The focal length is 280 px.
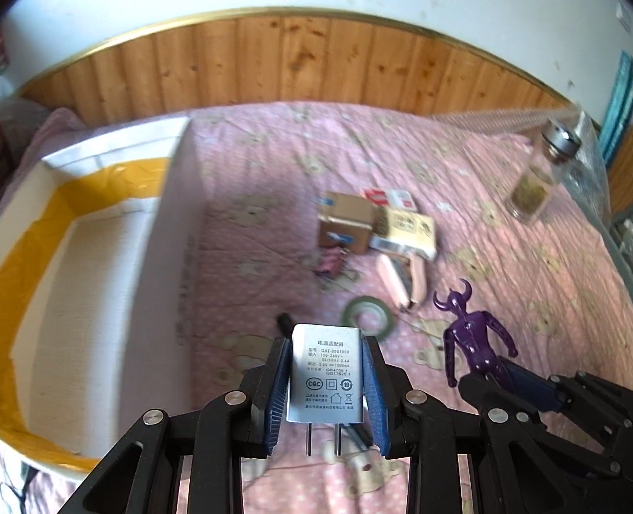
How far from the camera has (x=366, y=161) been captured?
41.8 cm

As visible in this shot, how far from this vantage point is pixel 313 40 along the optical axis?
444 mm

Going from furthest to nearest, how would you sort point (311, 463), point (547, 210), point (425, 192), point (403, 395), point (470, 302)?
point (547, 210) → point (425, 192) → point (470, 302) → point (311, 463) → point (403, 395)

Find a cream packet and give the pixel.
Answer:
[404, 233]

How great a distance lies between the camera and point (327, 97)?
553mm

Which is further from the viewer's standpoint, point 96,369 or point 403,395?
point 96,369

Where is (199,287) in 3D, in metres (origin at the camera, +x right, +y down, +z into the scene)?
(-0.116, 0.029, 0.257)

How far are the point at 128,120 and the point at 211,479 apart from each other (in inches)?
29.68

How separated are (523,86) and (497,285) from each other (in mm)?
619

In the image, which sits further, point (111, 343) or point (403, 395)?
point (111, 343)

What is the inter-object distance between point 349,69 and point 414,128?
0.633 ft

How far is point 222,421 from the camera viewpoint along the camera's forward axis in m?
0.07

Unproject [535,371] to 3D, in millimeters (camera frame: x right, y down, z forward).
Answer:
(245, 124, 219)

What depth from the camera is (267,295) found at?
25.9cm

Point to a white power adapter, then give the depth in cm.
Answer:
(326, 373), 10.3 cm

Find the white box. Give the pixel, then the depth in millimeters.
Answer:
(101, 267), 255 millimeters

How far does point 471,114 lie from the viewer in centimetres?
56.7

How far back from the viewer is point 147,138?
0.789 ft

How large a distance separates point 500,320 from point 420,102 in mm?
538

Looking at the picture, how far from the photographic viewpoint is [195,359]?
0.21 metres
